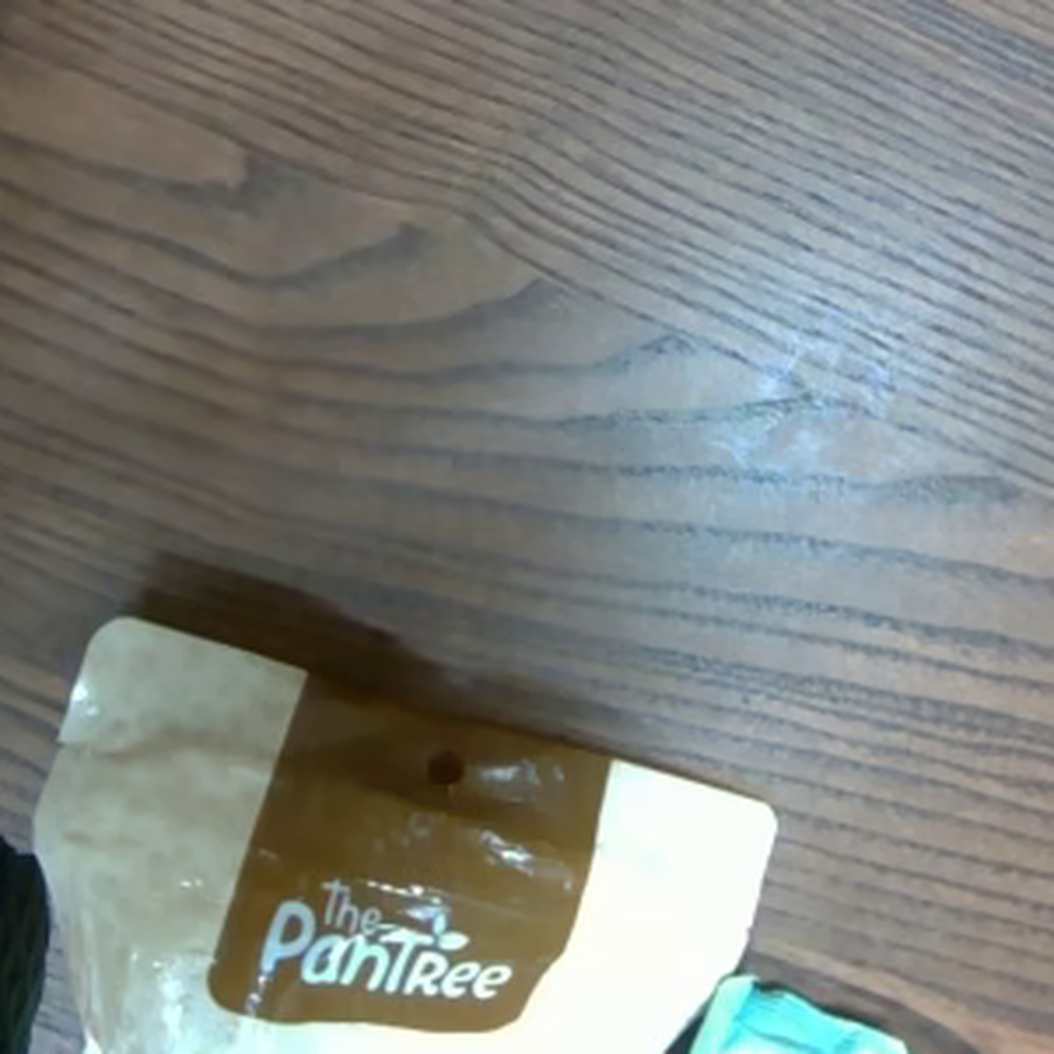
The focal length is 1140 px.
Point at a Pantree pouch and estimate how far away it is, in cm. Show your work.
Location: (404, 908)
Opposite edges: (36, 841), (682, 1028)
Size in pixels = sqrt((682 - 36)**2 + (1028 - 841)**2) = 673 px
Real size ~ 14.3 cm
Depth = focal length * real size / size in pixels = 1140 * 14.3 / 673 = 24.2 cm
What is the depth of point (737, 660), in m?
0.261
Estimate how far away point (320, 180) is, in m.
0.244
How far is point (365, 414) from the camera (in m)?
0.250
